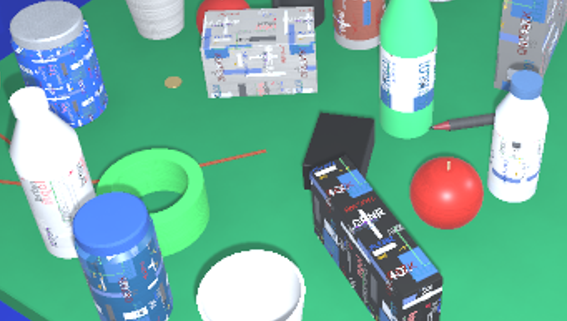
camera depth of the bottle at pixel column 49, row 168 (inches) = 31.4
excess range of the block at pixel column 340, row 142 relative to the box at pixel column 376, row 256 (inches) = 7.0
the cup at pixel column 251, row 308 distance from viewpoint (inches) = 30.8
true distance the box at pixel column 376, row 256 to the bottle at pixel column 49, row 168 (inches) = 11.9
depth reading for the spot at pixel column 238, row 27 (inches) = 39.9
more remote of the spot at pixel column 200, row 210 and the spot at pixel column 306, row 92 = spot at pixel column 306, row 92
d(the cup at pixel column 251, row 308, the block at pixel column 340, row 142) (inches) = 8.6
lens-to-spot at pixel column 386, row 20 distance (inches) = 34.6
